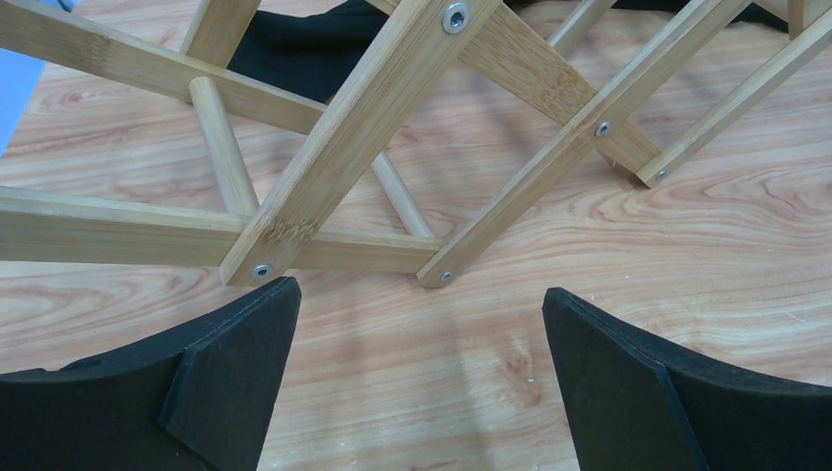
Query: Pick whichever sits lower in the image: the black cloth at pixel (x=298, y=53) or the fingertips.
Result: the fingertips
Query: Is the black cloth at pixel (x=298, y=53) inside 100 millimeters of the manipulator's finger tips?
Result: no
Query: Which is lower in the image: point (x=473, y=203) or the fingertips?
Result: the fingertips
